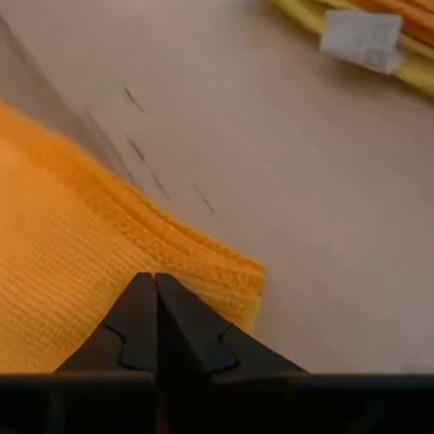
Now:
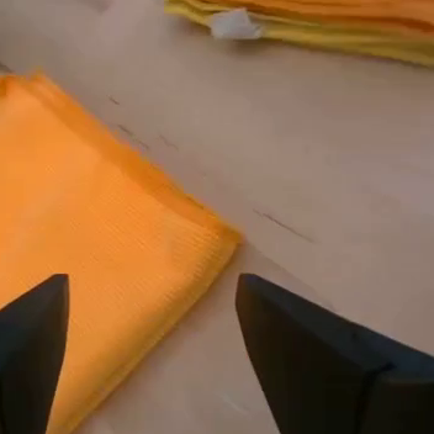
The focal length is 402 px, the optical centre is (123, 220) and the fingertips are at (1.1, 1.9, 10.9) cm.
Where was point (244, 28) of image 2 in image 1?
[379, 54]
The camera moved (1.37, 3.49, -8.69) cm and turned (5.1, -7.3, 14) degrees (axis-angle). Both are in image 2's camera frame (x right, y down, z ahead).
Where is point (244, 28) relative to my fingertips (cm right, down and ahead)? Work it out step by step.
Same point in image 1: (379, 54)
Lens distortion: small
With the camera's turn undone = (379, 54) rotated by (-5.1, 7.3, -14) degrees = (397, 17)
Shift in x = 397 - 244 = 153 px
Pixels from centre = 397 - 123 = 274 px
Depth = (focal length * move right - pixels from centre * move ahead) / shift = (402 * 1.37 - 274 * (-8.69)) / 153 = (550.74 - (-2381.06)) / 153 = 2931.8 / 153 = 19.2 cm
Right of the camera = (x - centre x) * depth / focal length = (244 - 123) * 19.2 / 402 = 5.8 cm
Down from the camera = (y - centre y) * depth / focal length = (28 - 220) * 19.2 / 402 = -9.2 cm
Offset = (right, down, depth) - fingertips = (5.8, -9.2, 19.2) - (1.1, 1.9, 10.9) = (4.7, -11.1, 8.3) cm
Between the fingers? no
